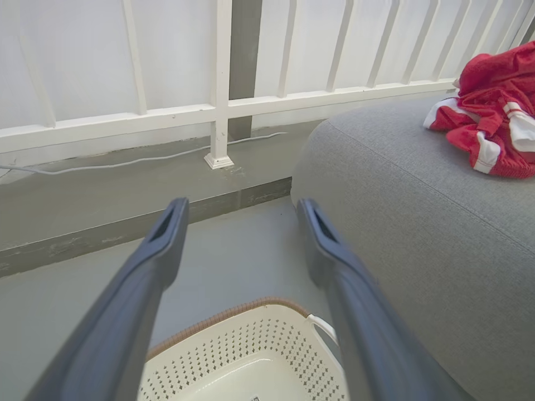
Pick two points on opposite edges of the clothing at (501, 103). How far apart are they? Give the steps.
Actual span ~ 16.1 cm
Edge pixels: (495, 55), (512, 177)
Span in pixels = sqrt((512 - 495)**2 + (177 - 55)**2) = 123 px
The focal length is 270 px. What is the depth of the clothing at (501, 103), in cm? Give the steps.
Distance from the camera = focal length * actual span / span in pixels = 270 * 16.1 / 123 = 35.3 cm
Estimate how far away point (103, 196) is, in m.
0.678
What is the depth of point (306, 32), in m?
0.940
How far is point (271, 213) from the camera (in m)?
0.771
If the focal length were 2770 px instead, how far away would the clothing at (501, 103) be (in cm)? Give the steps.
Distance from the camera = focal length * actual span / span in pixels = 2770 * 16.1 / 123 = 362.6 cm
